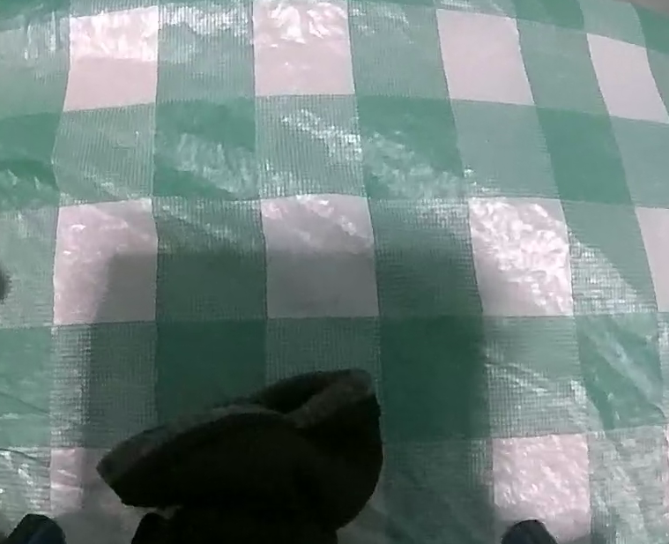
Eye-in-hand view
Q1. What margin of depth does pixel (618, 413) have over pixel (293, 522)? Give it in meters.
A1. Roughly 0.038 m.

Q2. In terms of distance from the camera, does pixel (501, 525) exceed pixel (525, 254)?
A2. No.

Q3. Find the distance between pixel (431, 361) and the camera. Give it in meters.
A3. Roughly 0.142 m.

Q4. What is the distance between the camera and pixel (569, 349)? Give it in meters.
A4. Roughly 0.146 m.

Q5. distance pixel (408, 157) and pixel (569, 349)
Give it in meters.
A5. Roughly 0.072 m.

